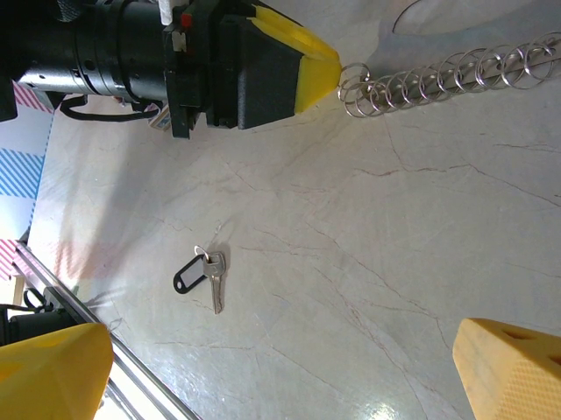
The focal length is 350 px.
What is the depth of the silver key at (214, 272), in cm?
30.6
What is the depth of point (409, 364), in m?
0.195
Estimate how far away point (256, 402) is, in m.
0.261
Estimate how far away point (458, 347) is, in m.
0.092
